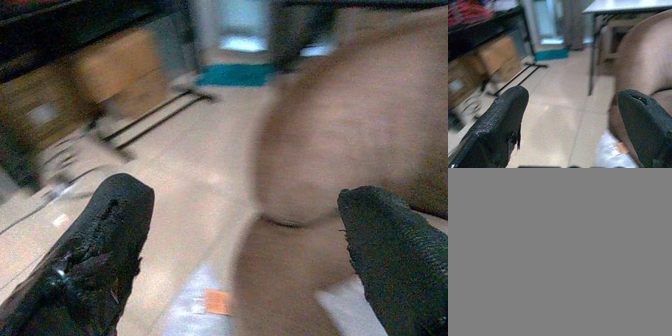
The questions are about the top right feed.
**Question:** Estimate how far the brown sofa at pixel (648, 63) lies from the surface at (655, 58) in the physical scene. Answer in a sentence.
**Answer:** The real-world distance between the surface at (655, 58) and the brown sofa at pixel (648, 63) is approximately 4.6 cm.

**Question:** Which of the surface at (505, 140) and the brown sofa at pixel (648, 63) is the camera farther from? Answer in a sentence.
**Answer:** When the surface at (505, 140) and the brown sofa at pixel (648, 63) are compared by camera distance, the farther is the brown sofa at pixel (648, 63).

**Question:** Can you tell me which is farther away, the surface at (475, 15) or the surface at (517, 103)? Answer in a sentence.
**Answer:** Of the surface at (475, 15) and the surface at (517, 103), the more distant from the viewpoint is the surface at (475, 15).

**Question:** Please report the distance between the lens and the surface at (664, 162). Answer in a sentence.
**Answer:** As far as I can tell, the surface at (664, 162) is 6.5 cm from the camera.

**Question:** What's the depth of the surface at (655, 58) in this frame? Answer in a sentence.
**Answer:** The camera sees the surface at (655, 58) at a depth of 59.7 cm.

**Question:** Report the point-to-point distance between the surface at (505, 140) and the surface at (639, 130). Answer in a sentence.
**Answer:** Measured in 3D, the distance from the surface at (505, 140) to the surface at (639, 130) is 6.8 cm.

